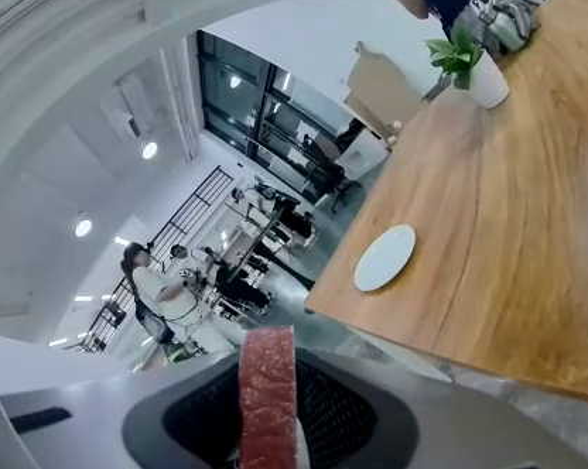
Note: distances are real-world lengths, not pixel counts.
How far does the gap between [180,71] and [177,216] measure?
4346 millimetres

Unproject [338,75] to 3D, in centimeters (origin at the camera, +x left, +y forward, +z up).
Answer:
(-72.0, 291.6, 244.5)

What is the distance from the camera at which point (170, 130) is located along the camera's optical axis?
236.46 inches

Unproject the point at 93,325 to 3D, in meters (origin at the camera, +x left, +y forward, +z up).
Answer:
(6.707, 5.072, -3.005)

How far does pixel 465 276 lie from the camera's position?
0.241 m

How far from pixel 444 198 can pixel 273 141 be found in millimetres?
5859

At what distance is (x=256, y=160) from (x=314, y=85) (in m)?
3.843

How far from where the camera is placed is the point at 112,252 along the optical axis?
5839 millimetres

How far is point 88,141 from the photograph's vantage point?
12.545ft

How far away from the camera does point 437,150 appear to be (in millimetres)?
528

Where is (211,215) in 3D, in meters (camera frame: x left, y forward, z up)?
(2.707, 6.731, 0.656)

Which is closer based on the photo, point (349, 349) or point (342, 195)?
point (349, 349)

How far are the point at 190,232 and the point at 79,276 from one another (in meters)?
4.235

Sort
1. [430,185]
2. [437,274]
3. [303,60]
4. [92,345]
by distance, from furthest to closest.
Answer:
[92,345]
[303,60]
[430,185]
[437,274]

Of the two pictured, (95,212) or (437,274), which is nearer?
(437,274)

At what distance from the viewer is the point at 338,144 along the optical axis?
3.889 m

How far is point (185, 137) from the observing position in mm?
6283

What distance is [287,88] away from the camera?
3975 mm

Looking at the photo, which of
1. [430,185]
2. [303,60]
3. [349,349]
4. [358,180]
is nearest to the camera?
[430,185]

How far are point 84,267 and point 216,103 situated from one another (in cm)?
681.7

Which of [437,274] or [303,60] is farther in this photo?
[303,60]

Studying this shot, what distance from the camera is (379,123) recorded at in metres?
3.139

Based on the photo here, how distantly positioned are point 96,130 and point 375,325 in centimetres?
675.3
